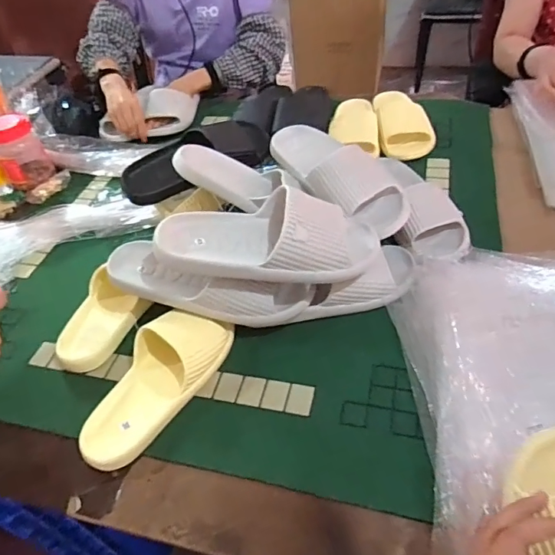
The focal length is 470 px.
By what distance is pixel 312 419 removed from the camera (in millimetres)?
544

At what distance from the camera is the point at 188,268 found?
56.6cm

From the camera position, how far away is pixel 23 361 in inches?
24.97

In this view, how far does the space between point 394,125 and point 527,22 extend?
1.530 feet

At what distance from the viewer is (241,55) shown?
1.065 m

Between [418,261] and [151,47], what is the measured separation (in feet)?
3.121

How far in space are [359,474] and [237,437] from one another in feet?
0.479

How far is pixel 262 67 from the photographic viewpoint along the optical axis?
3.583ft

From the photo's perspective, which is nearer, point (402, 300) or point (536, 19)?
point (402, 300)

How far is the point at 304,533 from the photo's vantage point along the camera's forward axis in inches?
18.28

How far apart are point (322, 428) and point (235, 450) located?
0.346ft

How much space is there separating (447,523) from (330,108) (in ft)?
2.503

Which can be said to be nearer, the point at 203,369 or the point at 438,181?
the point at 203,369

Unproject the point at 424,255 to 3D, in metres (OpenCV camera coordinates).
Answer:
(0.206, -0.031, 0.658)

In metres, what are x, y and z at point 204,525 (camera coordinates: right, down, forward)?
(-0.075, 0.253, 0.478)

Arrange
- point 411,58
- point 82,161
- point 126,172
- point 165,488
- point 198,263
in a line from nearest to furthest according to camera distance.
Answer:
1. point 165,488
2. point 198,263
3. point 126,172
4. point 82,161
5. point 411,58

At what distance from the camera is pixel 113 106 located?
3.176 ft

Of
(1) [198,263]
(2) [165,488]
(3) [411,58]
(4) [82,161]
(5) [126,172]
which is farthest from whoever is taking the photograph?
(3) [411,58]

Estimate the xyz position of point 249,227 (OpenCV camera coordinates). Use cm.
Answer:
(-3.6, -6.4, 59.8)

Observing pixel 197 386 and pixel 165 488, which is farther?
pixel 197 386

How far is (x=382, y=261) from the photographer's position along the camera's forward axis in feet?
2.070

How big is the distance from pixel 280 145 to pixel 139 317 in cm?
34.4

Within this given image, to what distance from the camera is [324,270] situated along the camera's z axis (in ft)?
1.882
